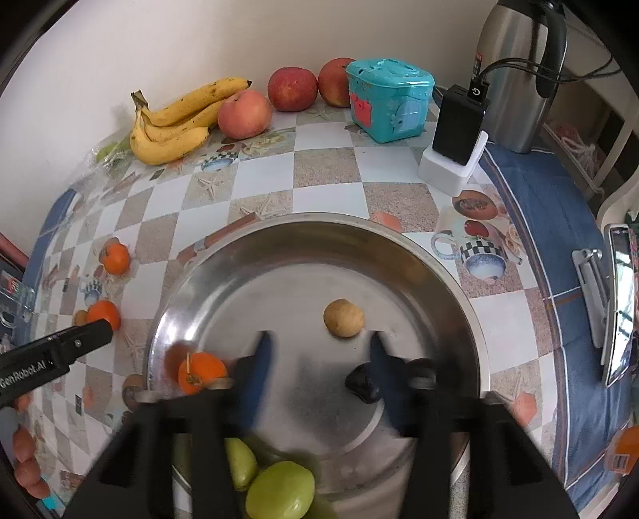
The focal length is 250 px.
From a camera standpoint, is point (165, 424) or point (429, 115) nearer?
point (165, 424)

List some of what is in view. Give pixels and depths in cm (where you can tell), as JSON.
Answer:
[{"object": "tan round fruit", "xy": [343, 317], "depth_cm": 15.1}, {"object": "steel flask", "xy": [517, 74]}, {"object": "dark fruit", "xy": [360, 385], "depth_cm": 13.4}, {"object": "steel plate", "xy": [287, 256], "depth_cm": 18.5}, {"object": "teal box", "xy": [389, 100], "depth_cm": 19.0}]

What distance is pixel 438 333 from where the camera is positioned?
0.483 ft

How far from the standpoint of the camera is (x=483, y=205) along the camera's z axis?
198 millimetres

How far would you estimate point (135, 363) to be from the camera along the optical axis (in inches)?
6.89

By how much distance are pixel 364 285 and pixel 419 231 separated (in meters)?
0.070

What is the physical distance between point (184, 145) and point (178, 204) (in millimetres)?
102

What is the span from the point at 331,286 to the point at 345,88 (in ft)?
0.881

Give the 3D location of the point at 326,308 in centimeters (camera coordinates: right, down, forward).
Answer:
(0.5, 2.3, 16.3)

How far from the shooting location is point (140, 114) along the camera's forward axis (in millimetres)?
262

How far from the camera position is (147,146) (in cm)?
27.2

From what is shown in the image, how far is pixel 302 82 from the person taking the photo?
0.257 meters

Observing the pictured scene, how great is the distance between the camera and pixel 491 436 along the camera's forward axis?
0.147ft

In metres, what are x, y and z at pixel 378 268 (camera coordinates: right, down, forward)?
(0.043, -0.004, 0.172)

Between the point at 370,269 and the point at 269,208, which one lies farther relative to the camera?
the point at 269,208

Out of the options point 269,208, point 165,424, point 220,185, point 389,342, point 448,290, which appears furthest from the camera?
point 220,185

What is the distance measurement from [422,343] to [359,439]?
7.9 cm

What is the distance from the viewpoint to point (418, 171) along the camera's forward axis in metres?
0.220
